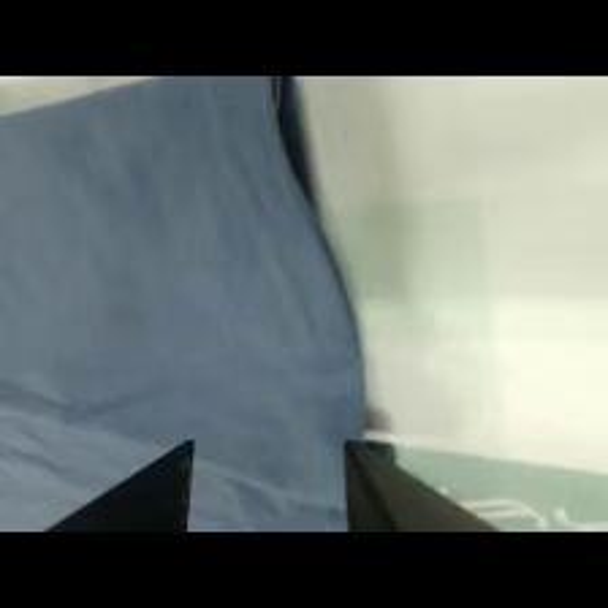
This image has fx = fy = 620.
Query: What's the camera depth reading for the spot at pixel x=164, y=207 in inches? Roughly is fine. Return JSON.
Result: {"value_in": 9}
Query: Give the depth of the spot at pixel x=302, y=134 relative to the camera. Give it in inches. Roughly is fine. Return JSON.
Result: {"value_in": 7}
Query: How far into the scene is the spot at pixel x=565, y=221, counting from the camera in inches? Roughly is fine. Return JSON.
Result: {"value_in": 6}
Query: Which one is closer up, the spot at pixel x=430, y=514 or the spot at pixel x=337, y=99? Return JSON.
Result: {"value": "spot at pixel x=430, y=514"}
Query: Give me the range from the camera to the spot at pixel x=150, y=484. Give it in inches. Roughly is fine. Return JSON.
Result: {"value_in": 6}
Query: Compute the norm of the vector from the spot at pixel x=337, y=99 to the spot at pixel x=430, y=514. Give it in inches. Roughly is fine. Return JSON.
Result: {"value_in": 4}
